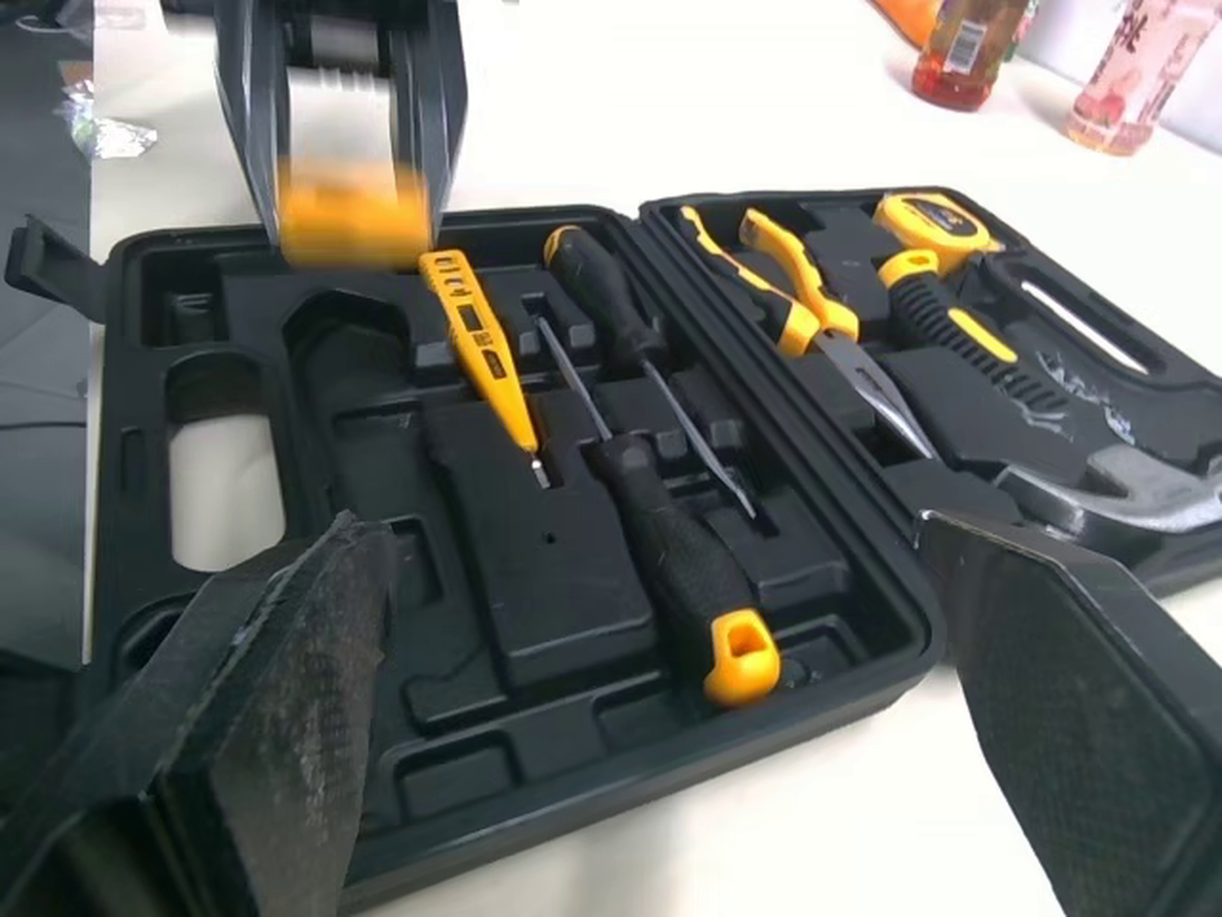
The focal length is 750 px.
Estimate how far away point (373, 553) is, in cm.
9.2
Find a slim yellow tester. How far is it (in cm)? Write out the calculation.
Location: (476, 344)
Opposite edges: (469, 377), (511, 357)
Size in the image = √((511 - 469)² + (377 - 357)²) = 47 px
Physical size ≈ 1.6 cm
Distance = focal length · physical size / size in the image = 750 · 1.6 / 47 = 25.5 cm
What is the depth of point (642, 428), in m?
0.235
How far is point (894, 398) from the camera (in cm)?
26.3
